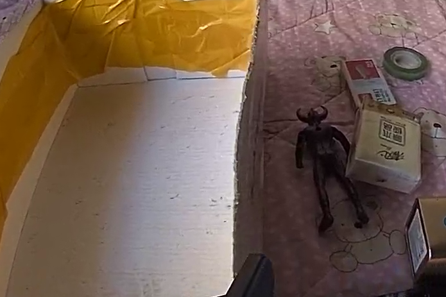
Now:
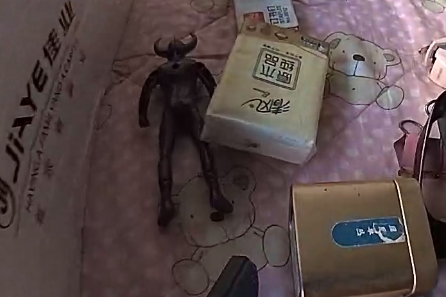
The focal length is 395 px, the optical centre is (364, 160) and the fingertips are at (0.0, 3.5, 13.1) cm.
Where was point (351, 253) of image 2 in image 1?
out of view
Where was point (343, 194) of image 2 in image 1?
out of view
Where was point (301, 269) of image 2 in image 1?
[428, 241]
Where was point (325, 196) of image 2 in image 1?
[437, 202]
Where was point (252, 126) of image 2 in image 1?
[384, 167]
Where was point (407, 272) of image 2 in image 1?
out of view
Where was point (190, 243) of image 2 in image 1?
[343, 240]
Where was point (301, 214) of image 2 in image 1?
[425, 212]
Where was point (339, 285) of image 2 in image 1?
out of view
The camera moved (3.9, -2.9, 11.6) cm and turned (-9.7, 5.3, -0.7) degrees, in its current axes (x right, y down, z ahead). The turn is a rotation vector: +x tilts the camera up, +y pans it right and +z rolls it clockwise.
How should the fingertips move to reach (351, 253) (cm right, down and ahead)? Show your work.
In image 1: out of view, so can't triangulate
Depth ~ 13.9 cm
Right of the camera = (x - centre x) * depth / focal length = (351 - 364) * 13.9 / 395 = -0.5 cm
Down from the camera = (y - centre y) * depth / focal length = (253 - 160) * 13.9 / 395 = 3.3 cm
From the fingertips = (right, down, depth) - fingertips = (-0.5, 3.3, 13.9) - (0.0, 3.5, 13.1) = (-0.5, -0.2, 0.8) cm
Between the fingers? maybe
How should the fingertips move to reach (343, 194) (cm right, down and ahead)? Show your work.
In image 1: out of view, so can't triangulate
Depth ~ 14.9 cm
Right of the camera = (x - centre x) * depth / focal length = (343 - 364) * 14.9 / 395 = -0.8 cm
Down from the camera = (y - centre y) * depth / focal length = (194 - 160) * 14.9 / 395 = 1.3 cm
From the fingertips = (right, down, depth) - fingertips = (-0.8, 1.3, 14.9) - (0.0, 3.5, 13.1) = (-0.8, -2.2, 1.8) cm
Between the fingers? no
